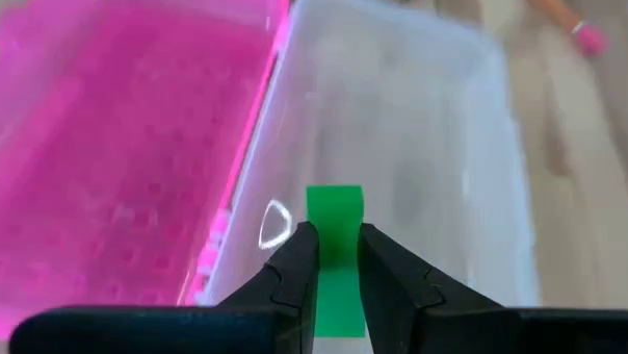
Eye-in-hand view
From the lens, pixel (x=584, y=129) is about 244 millimetres away.
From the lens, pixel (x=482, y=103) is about 209 millimetres away.
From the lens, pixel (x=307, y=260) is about 77 millimetres away.
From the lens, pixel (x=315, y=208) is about 101 millimetres away.
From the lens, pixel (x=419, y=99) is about 229 millimetres away.
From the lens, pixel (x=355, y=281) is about 98 millimetres away.
